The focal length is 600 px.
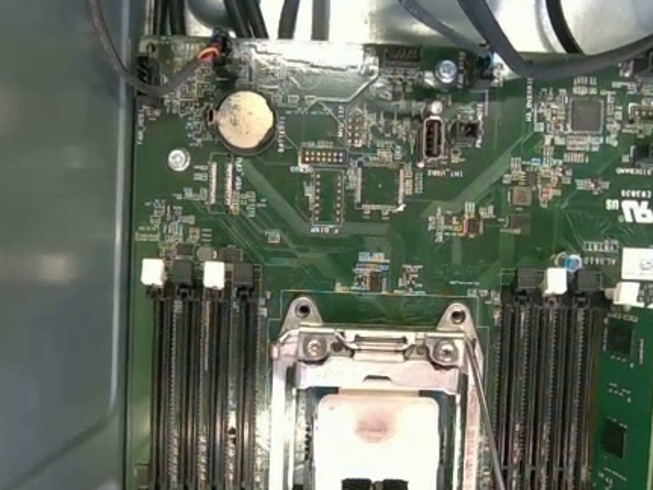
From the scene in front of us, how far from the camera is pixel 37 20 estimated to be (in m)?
0.15

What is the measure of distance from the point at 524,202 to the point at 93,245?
0.485 ft

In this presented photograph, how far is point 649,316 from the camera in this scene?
7.29 inches

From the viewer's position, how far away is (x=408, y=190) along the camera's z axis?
0.711 ft

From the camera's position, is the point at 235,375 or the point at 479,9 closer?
the point at 479,9

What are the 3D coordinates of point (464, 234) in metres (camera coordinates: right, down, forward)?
(0.050, -0.004, 0.216)

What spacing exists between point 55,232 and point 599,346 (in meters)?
0.18

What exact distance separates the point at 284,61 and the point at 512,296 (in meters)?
0.12

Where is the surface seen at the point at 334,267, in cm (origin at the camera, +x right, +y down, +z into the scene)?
(0.3, 0.8, 21.6)

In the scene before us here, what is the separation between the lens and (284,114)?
0.22 m

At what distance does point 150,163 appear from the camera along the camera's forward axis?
0.22 m

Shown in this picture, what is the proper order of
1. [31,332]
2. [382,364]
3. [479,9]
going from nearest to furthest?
[31,332]
[479,9]
[382,364]

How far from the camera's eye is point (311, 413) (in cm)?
21.2

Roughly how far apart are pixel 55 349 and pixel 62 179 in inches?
1.85

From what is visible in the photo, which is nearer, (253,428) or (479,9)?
(479,9)

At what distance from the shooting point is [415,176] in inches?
8.54

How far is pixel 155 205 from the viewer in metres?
0.22

